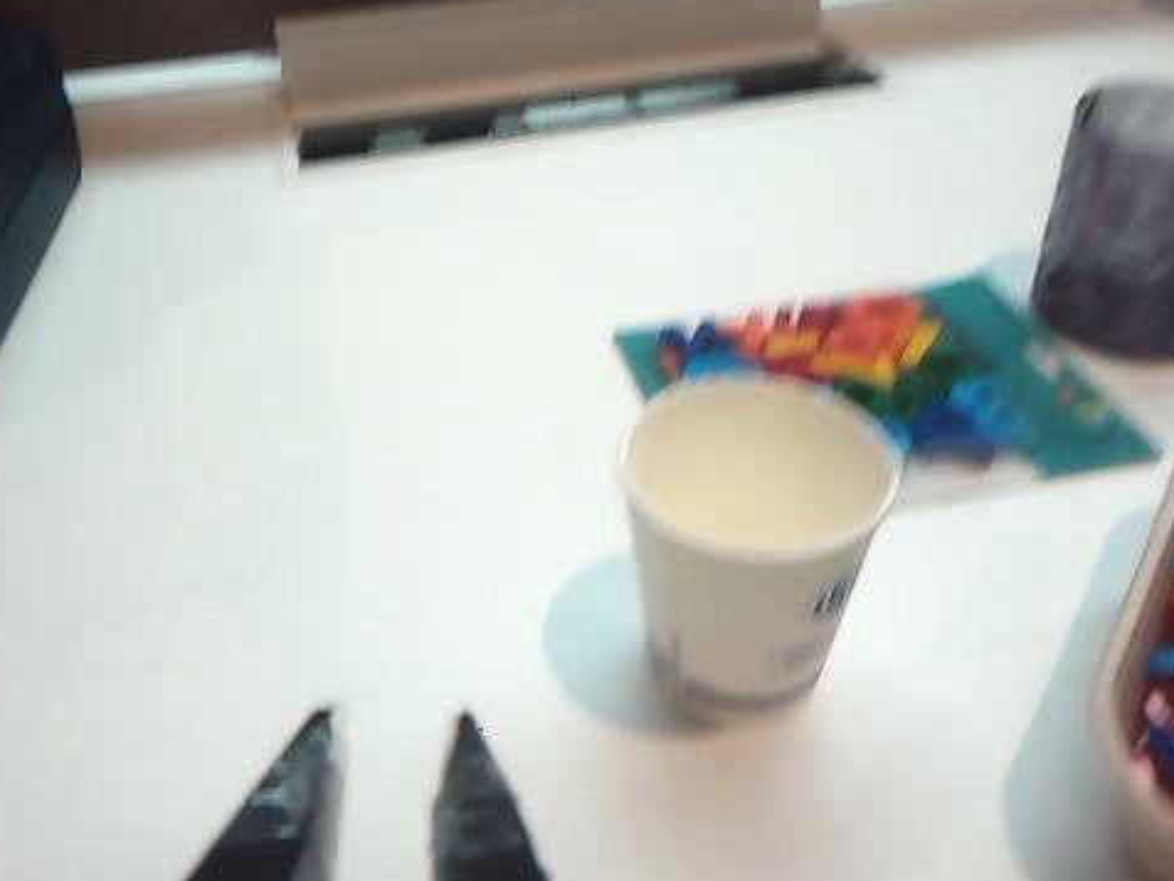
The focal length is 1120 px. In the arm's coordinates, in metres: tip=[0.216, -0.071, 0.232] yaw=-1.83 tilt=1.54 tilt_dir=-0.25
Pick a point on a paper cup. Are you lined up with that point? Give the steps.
Paper cup: at (760, 479)
Where the gripper would land if it went straight down: below the picture
Offset right in the picture ≈ 0.077 m
Offset up in the picture ≈ 0.212 m
Picture right, in the arm's axes = (cos(yaw), sin(yaw)) = (cos(-1.83), sin(-1.83)) = (-0.256, -0.967)
Picture up, in the arm's axes = (-sin(yaw), cos(yaw)) = (0.967, -0.256)
Move = offset right * picture right + offset up * picture up = 0.077 * (-0.256, -0.967) + 0.212 * (0.967, -0.256) = (0.185, -0.129) m
New position = tip + move = (0.216, -0.071) + (0.185, -0.129) = (0.401, -0.200) m
Distance to move = sqrt(0.185^2 + (-0.129)^2) = 0.226 m
Lined up (within 0.02 m)? 0.226 >= 0.02, so no
